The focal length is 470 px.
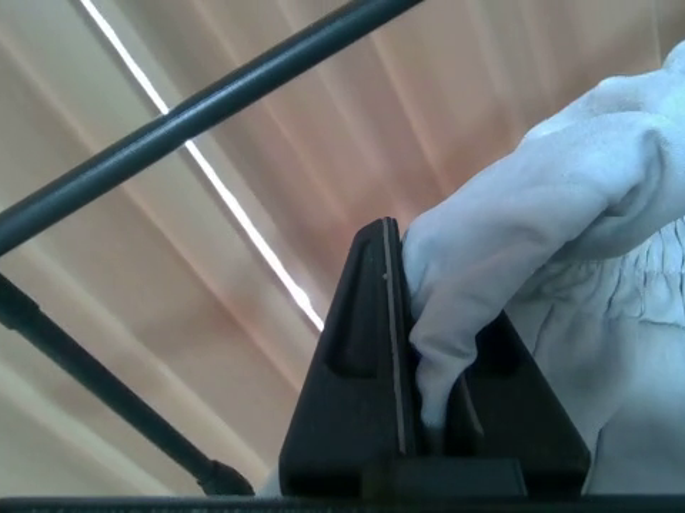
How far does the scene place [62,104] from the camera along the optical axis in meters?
0.528

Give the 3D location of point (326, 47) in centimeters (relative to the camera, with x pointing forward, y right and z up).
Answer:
(27.8, -1.0, 12.6)

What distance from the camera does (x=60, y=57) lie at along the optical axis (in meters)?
0.506

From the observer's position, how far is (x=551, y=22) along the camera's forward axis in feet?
1.876

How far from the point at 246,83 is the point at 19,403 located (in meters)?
0.678

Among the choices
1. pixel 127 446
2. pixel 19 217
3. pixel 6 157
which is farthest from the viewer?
pixel 127 446

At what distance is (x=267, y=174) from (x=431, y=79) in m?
0.243

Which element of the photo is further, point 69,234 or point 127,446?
point 127,446

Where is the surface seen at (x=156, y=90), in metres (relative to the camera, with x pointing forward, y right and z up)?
(0.531, -0.210, 0.188)

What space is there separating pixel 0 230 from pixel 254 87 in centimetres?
17.7

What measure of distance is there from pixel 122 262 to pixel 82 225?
65mm

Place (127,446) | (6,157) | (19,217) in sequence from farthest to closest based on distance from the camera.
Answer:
1. (127,446)
2. (6,157)
3. (19,217)

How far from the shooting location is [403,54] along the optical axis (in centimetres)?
56.7

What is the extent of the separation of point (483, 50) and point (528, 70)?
2.88 inches

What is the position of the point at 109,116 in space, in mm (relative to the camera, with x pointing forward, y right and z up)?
(541, -267, 161)

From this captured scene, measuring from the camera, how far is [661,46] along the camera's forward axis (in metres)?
0.612

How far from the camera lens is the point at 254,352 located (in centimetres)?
72.3

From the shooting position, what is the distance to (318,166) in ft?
2.011

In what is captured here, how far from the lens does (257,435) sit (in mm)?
793

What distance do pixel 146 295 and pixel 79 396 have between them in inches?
8.65

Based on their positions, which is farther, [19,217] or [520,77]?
[520,77]

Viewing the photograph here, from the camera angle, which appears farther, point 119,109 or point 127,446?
point 127,446

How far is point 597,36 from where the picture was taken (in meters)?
0.588
